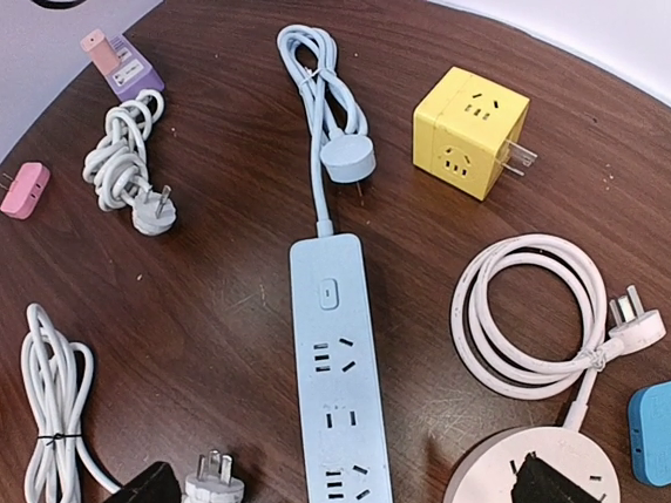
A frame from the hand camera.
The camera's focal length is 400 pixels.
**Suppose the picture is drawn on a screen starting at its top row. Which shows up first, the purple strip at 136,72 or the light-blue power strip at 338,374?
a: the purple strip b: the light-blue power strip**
a

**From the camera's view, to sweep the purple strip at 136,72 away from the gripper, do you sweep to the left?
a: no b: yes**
b

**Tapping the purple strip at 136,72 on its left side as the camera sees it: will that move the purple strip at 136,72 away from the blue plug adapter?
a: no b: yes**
a

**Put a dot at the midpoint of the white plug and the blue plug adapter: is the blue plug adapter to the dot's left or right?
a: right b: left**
a

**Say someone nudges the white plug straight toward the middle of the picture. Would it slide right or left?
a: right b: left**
a

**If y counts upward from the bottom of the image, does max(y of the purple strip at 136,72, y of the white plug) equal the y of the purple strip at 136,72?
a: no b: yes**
b

